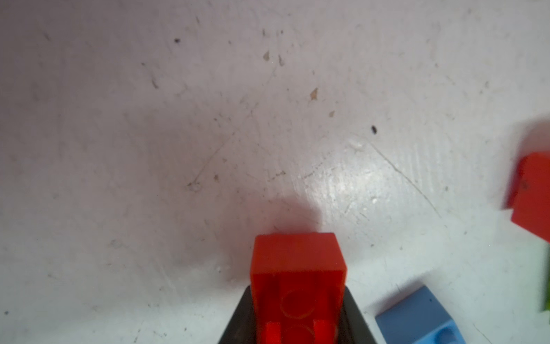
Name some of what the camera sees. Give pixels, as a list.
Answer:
- small red studded plastic brick (298, 310)

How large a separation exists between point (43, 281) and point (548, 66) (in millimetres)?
217

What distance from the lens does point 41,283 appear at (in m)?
0.102

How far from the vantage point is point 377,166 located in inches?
3.69

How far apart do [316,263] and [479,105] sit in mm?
88

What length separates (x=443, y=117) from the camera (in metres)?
0.088

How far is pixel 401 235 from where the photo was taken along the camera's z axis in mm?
105

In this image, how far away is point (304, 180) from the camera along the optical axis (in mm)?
94

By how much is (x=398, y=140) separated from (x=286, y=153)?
4.6 cm

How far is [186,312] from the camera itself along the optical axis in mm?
111

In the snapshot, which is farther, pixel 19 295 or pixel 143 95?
pixel 19 295

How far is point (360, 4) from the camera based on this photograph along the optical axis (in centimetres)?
7.5

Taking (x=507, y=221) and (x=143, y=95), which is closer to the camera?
(x=143, y=95)

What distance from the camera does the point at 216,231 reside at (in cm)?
9.9

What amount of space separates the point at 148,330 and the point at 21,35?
0.113 m

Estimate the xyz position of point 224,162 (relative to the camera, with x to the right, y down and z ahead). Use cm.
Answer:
(-1.9, -0.4, 9.1)

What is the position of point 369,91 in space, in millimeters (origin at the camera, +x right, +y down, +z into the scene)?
(36, -28, 84)

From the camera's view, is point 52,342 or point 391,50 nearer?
point 391,50
